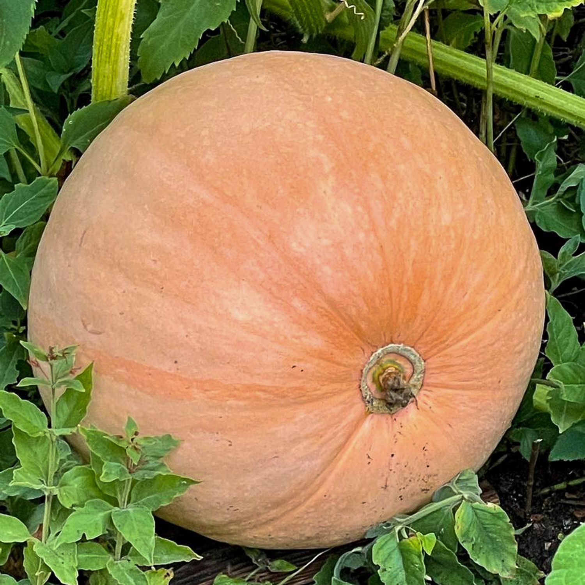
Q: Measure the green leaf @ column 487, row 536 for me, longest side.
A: About 2.6 inches
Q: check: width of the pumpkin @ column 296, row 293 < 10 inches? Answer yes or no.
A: No
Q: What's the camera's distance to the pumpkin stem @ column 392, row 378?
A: About 40.0 inches
